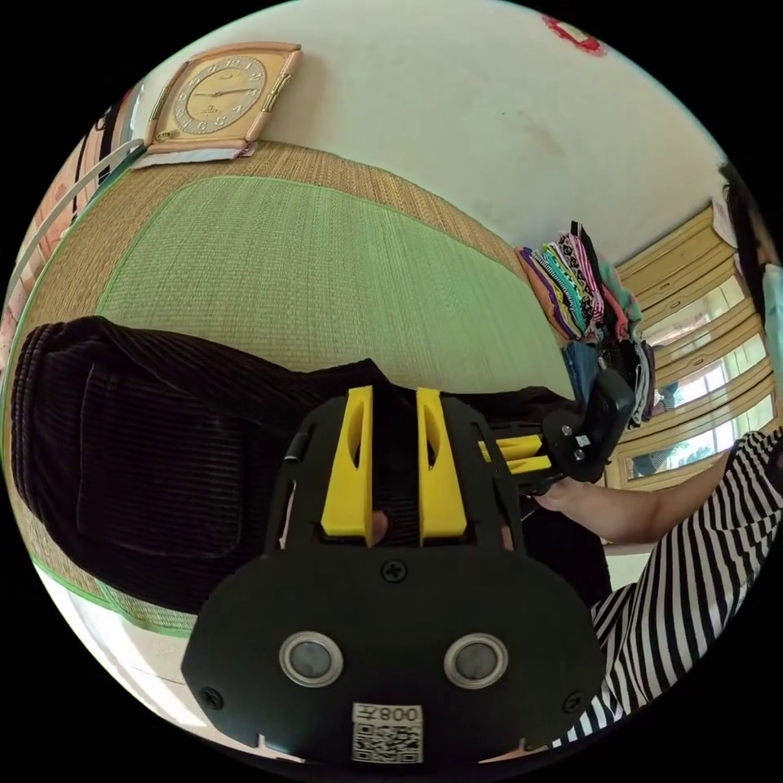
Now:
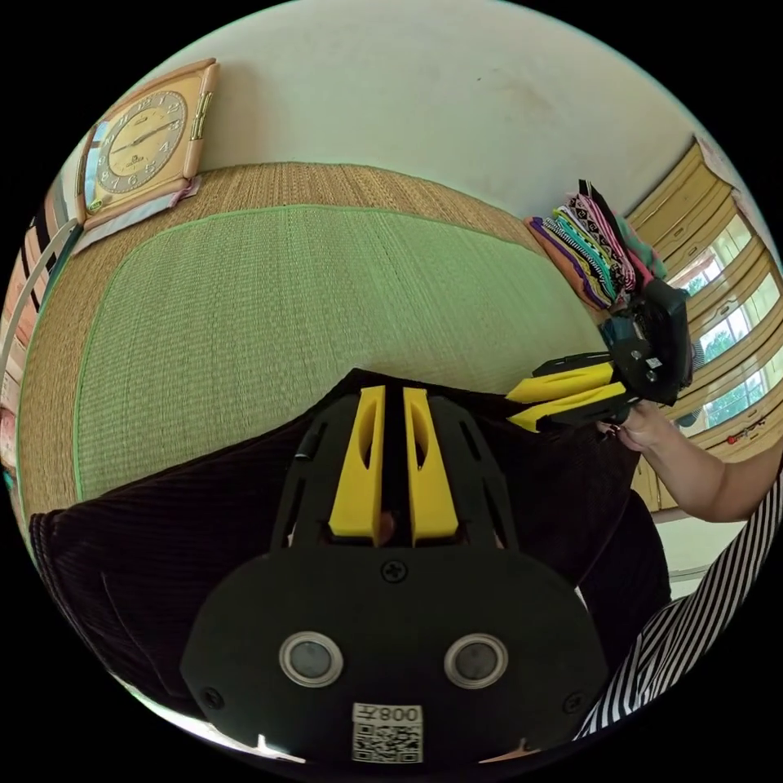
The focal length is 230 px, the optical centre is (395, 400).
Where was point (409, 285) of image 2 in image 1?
[395, 263]
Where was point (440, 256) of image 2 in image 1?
[425, 252]
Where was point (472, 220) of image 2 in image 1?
[464, 236]
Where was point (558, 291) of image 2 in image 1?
[526, 308]
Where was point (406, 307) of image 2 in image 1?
[388, 275]
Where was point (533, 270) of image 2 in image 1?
[507, 286]
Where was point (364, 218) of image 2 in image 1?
[375, 211]
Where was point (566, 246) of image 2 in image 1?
[546, 276]
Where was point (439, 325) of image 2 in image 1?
[410, 292]
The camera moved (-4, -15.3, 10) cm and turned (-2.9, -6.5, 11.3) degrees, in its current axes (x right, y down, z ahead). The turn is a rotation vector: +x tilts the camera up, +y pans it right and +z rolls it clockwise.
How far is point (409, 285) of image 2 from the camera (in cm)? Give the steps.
Match in image 1: (395, 263)
Lens distortion: too large to triangulate
Depth ≈ 40.0 cm
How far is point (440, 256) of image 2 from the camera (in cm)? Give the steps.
Match in image 1: (425, 252)
Lens distortion: too large to triangulate
Depth ≈ 47.2 cm
